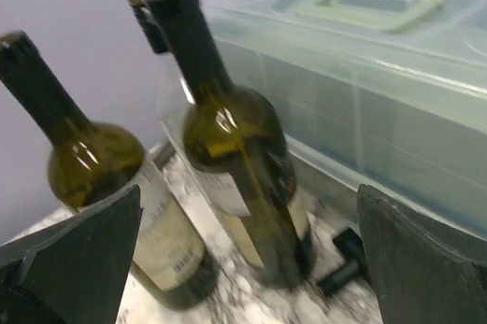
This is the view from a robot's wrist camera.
- If we want the wine bottle @ x=97, y=160 and the black cap @ x=7, y=52 less likely to touch, which way should the wine bottle @ x=97, y=160 be nudged sideways in the picture, right or left?
= right
- If image x increased to the left instead, would the x of the black cap @ x=7, y=52 minus the x of the wine bottle @ x=97, y=160 be positive or negative?
= positive
